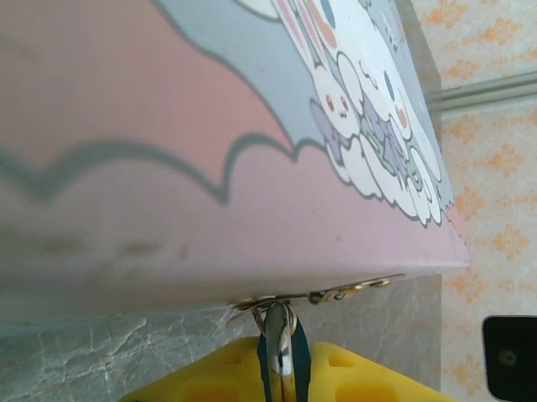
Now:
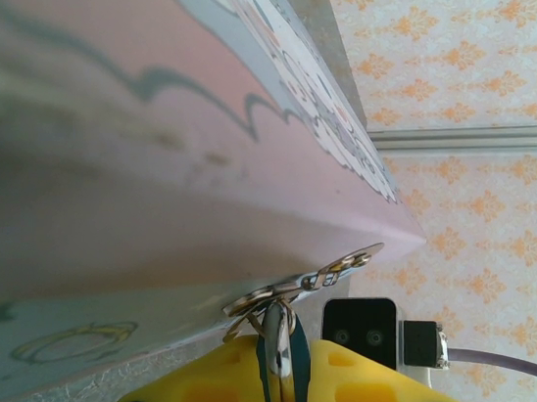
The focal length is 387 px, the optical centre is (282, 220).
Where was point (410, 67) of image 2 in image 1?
[488, 6]
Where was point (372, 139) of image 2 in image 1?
[449, 97]
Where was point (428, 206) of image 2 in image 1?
[523, 161]
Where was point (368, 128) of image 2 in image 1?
[442, 89]
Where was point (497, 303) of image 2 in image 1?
out of view
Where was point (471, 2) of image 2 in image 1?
out of view
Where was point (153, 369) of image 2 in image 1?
hidden
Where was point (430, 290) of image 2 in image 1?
[536, 252]
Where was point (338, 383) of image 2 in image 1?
on the gripper
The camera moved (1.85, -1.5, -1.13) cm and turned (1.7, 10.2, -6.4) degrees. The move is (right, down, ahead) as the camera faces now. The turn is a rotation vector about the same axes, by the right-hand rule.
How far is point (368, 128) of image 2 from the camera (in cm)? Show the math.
Match in image 1: (442, 89)
Lens distortion: small
Without the rotation = (442, 89) rotated by (-1.7, -10.2, 6.4) degrees = (377, 122)
Shift in x = 377 - 368 = 9 px, too small to triangulate
Depth ~ 76.8 cm
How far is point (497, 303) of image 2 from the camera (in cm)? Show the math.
Match in image 1: out of view, so can't triangulate
Depth ~ 63.0 cm
